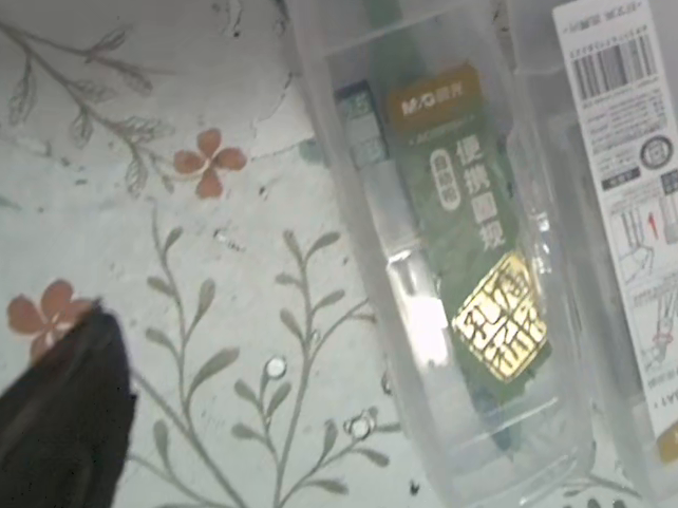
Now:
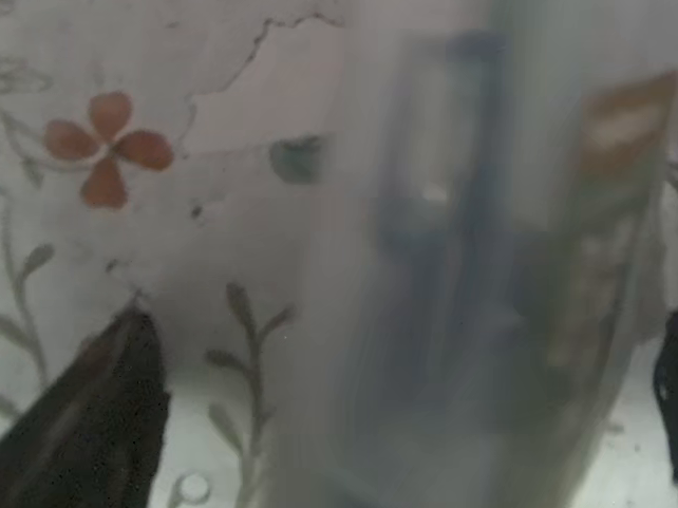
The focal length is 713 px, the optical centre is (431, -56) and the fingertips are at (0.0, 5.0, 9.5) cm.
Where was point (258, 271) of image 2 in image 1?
[301, 219]
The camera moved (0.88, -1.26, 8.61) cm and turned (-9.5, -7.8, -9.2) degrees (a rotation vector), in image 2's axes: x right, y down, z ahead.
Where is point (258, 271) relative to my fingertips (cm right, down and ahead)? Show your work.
Same point in image 1: (301, 219)
Lens distortion: small
With the camera's turn undone = (301, 219) rotated by (9.5, 7.8, 9.2) degrees = (373, 72)
Shift in y = 72 - 271 = -199 px
Pixels from centre = 72 - (-56) = 128 px
Depth = (focal length * move down - pixels from centre * move ahead) / shift = (713 * (-1.26) - 128 * 8.61) / (-199) = (-898.38 - 1102.08) / (-199) = -2000.46 / (-199) = 10.1 cm
Right of the camera: about -2.4 cm
Down from the camera: about 4.4 cm
Offset = (right, down, depth) - fingertips = (-2.4, 4.4, 10.1) - (0.0, 5.0, 9.5) = (-2.4, -0.6, 0.6) cm
Between the fingers? maybe
